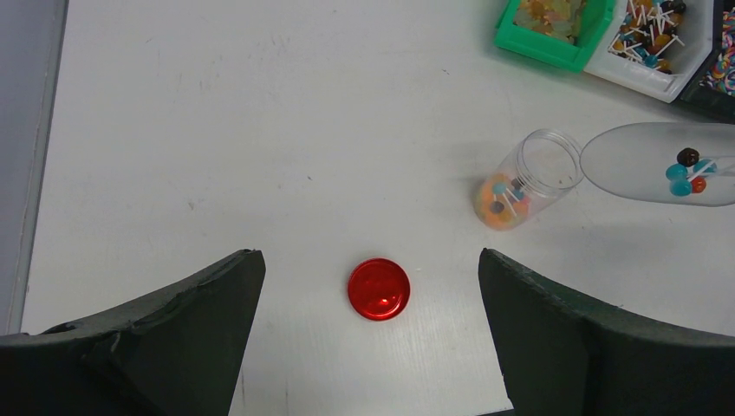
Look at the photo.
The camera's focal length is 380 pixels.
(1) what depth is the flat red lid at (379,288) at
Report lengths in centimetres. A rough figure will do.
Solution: 40
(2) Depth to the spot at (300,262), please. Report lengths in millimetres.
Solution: 407
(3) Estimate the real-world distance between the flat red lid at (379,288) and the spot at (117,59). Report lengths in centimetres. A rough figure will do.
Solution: 44
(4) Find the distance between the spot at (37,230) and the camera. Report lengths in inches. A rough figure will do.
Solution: 16
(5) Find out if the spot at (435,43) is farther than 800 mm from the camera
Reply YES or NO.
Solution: NO.
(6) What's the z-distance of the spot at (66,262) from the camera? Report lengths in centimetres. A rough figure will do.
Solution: 39
